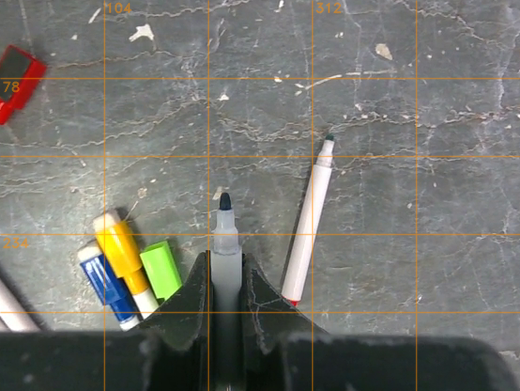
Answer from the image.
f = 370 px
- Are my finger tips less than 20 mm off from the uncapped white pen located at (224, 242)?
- nope
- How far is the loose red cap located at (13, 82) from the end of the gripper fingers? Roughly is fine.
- 121 mm
